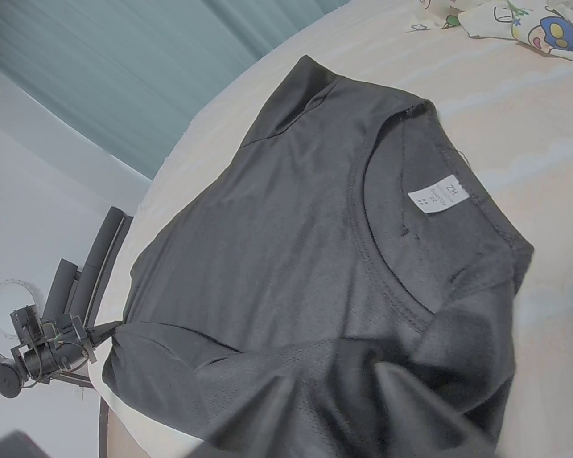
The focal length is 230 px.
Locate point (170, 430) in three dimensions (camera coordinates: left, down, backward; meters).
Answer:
(0.122, 0.187, -0.166)

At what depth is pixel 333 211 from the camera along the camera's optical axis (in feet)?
0.533

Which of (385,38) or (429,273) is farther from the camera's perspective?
(385,38)

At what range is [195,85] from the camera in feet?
5.063

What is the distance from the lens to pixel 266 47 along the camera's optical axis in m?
1.255

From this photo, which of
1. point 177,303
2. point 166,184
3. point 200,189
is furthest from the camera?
point 166,184

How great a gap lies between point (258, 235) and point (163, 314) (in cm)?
18.5

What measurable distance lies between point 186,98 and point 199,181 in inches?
63.70

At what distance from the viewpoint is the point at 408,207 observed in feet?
0.408

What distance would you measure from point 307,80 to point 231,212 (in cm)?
18.4

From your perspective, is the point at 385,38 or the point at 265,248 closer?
the point at 265,248

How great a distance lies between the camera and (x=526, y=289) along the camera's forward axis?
6.6cm

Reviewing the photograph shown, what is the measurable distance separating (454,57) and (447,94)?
0.073 metres

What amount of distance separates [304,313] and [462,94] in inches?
8.23

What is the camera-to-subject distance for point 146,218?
705mm

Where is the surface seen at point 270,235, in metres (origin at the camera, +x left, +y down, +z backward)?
(0.014, 0.005, -0.201)

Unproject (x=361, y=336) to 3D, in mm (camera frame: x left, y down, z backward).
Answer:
(-37, 54, -105)

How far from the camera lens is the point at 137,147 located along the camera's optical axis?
2.101 metres

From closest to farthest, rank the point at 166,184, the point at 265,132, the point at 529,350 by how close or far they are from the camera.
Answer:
the point at 529,350
the point at 265,132
the point at 166,184

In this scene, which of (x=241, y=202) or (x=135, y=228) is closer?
(x=241, y=202)

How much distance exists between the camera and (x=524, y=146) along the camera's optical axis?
91 millimetres

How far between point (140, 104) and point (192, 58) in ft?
2.212

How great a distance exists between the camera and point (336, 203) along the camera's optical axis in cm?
16.3
